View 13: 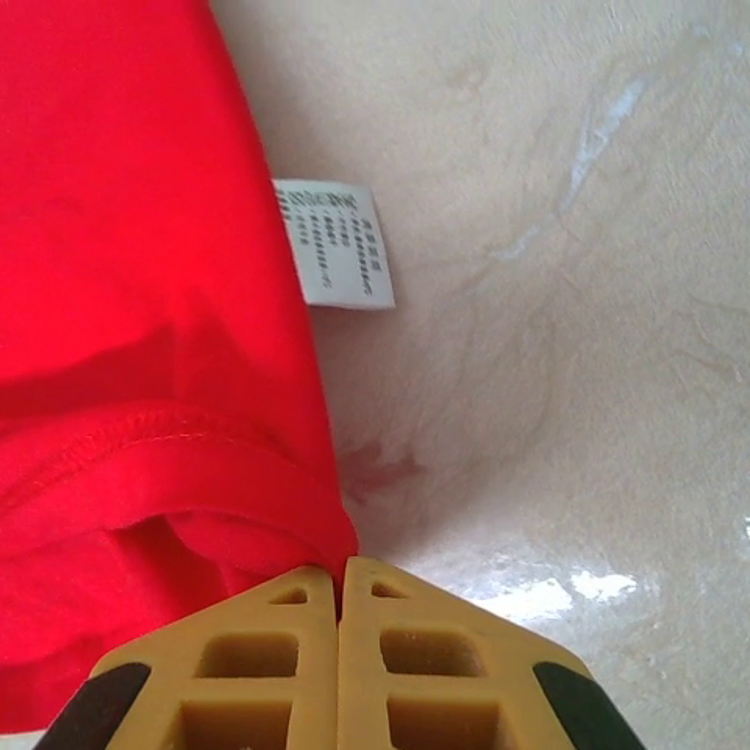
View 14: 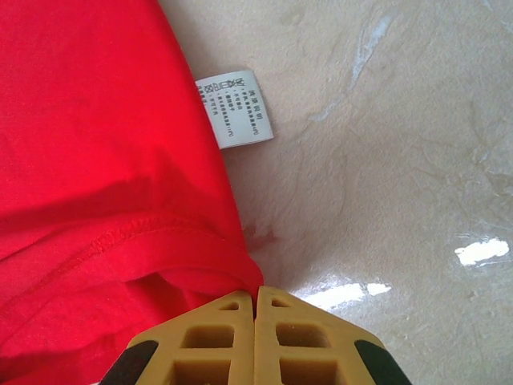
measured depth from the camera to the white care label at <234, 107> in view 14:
13.2 centimeters
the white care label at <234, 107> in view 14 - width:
2.5 centimeters
